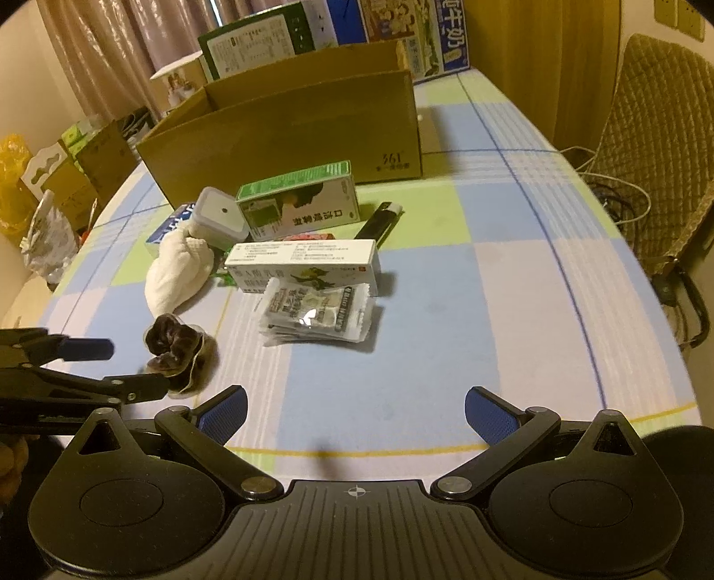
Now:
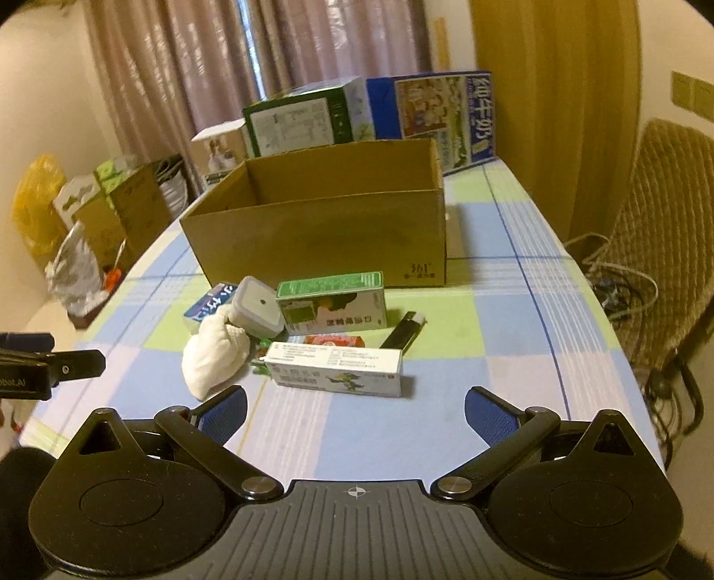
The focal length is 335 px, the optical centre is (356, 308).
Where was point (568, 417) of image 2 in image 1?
[573, 306]
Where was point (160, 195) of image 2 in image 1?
[128, 149]
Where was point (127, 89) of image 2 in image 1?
[85, 54]
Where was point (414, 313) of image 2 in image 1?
[389, 203]
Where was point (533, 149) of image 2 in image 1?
[510, 60]
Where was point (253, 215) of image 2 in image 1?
[208, 123]
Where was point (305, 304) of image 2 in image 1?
[268, 203]
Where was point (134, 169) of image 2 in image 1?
[99, 128]
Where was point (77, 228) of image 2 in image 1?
[47, 196]
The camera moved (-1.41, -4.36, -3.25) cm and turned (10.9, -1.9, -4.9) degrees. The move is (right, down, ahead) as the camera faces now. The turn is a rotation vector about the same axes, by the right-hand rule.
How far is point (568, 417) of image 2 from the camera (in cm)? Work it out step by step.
Match in image 1: (573, 306)
Lens distortion: too large to triangulate
Depth by eye ≈ 24.5 cm
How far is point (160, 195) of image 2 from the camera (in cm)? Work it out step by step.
Match in image 1: (128, 149)
Lens distortion: too large to triangulate
Depth by eye ≈ 137.4 cm
